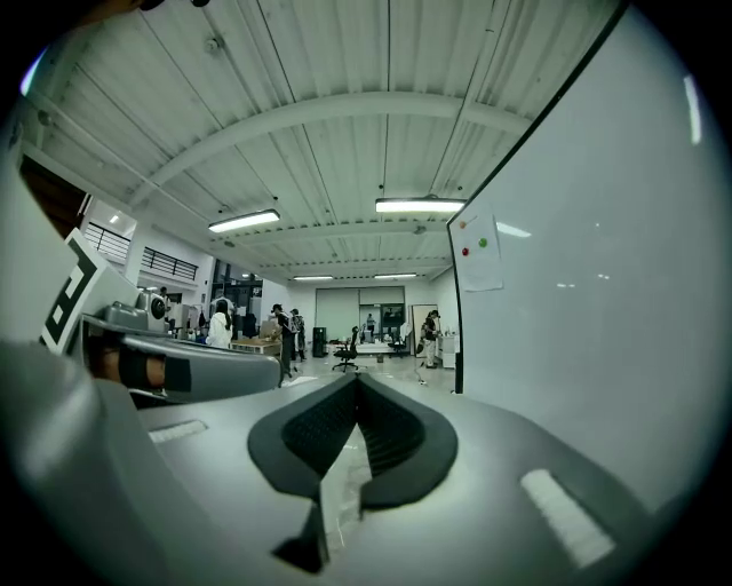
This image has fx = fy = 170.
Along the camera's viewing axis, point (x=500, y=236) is 43.0 cm out.
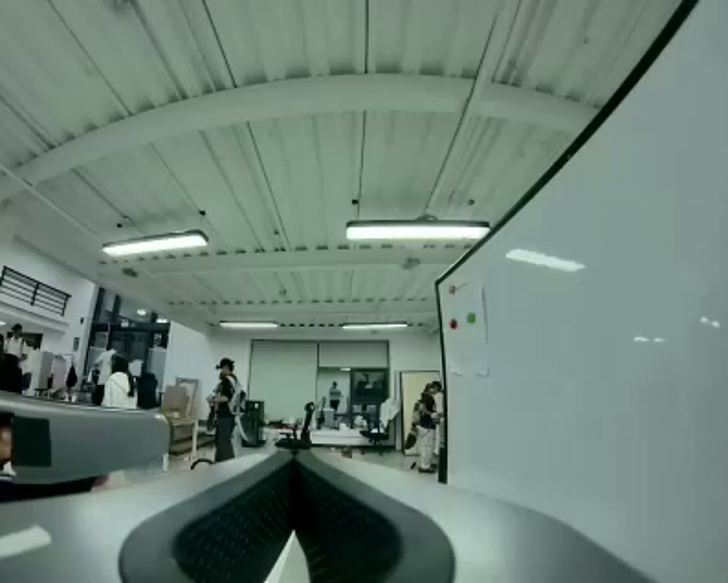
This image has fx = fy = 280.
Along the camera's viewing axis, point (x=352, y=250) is 322.6 cm out.
